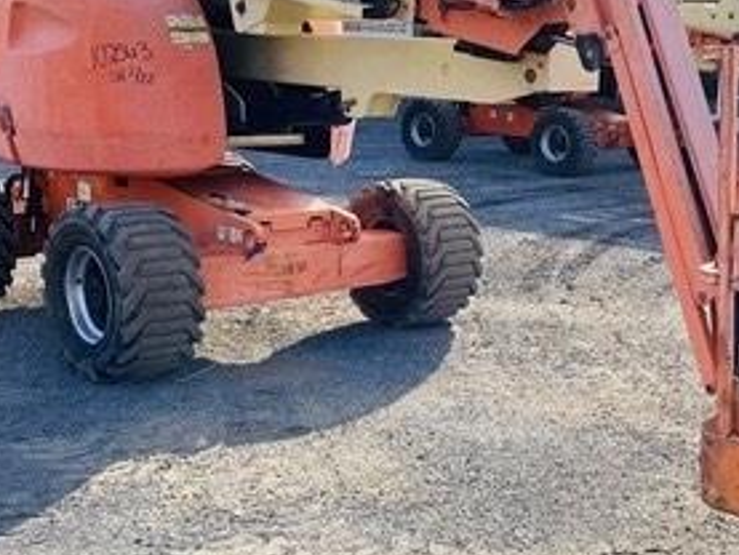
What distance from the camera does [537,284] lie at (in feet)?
31.0

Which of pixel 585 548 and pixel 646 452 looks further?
pixel 646 452

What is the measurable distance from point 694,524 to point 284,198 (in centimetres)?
342

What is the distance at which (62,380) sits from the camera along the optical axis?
7.06 m

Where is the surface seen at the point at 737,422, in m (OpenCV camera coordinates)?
(1.02, 0.41, 3.97)

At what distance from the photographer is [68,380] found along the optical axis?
7047mm

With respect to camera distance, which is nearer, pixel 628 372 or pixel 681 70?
pixel 681 70

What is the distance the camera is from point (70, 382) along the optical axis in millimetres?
6993

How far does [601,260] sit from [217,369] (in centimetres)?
401

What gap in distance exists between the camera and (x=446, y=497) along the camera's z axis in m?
5.29

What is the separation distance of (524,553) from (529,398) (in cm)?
194

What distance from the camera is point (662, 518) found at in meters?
5.00

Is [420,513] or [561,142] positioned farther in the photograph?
[561,142]

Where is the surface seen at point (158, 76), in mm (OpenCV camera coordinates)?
(-1014, -979, 7246)

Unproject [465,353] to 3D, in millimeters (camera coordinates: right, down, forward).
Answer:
(497, 393, 7502)

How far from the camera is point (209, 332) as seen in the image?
8026 millimetres

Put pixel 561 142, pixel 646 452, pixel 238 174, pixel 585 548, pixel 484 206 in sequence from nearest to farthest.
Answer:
pixel 585 548
pixel 646 452
pixel 238 174
pixel 484 206
pixel 561 142

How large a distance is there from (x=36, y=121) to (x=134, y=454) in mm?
2406

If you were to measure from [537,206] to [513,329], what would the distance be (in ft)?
17.4

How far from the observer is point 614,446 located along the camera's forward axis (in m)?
5.85

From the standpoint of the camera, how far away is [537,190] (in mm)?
14505

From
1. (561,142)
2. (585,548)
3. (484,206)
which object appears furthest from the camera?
(561,142)

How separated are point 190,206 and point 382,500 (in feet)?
8.96
